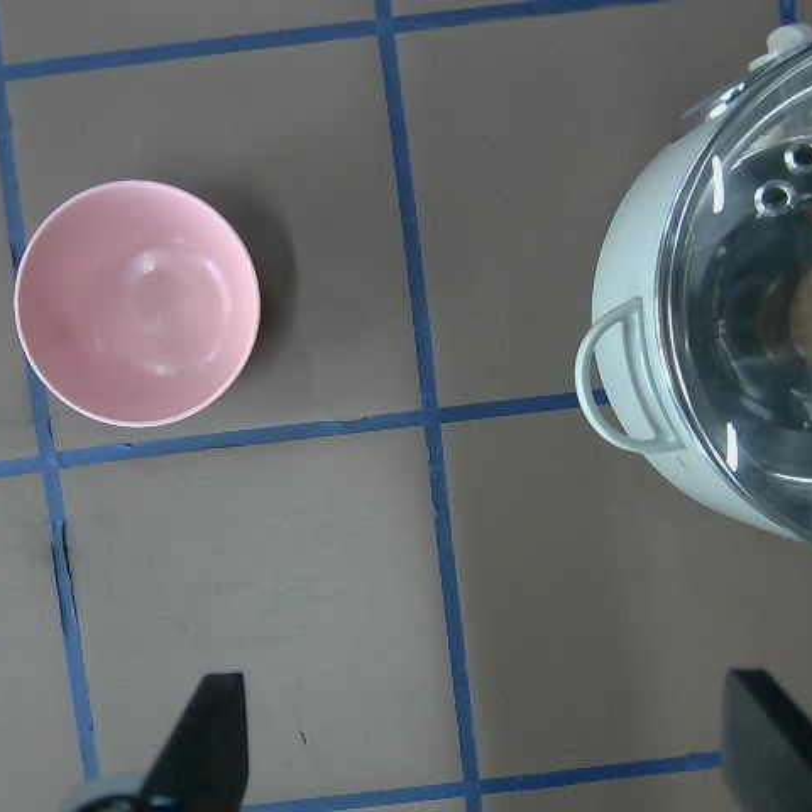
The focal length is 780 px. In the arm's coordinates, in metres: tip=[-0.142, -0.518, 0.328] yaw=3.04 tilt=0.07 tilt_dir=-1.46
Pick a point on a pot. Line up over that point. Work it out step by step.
Pot: pixel (770, 339)
Where the gripper would land: (447, 480)
Gap right in the image ≈ 0.165 m
Gap up in the image ≈ 0.082 m
Image right, in the arm's axes = (cos(yaw), sin(yaw)) = (cos(3.04), sin(3.04)) = (-0.995, 0.101)
Image up, in the arm's axes = (-sin(yaw), cos(yaw)) = (-0.101, -0.995)
Move = gap right × image right + gap up × image up = 0.165 × (-0.995, 0.101) + 0.082 × (-0.101, -0.995) = (-0.172, -0.065) m
Target = tip + move = (-0.142, -0.518) + (-0.172, -0.065) = (-0.314, -0.583) m
Distance to move = √((-0.172)² + (-0.065)²) = 0.184 m
Lined up before the move (within 0.02 m)? 0.184 ≥ 0.02, so no
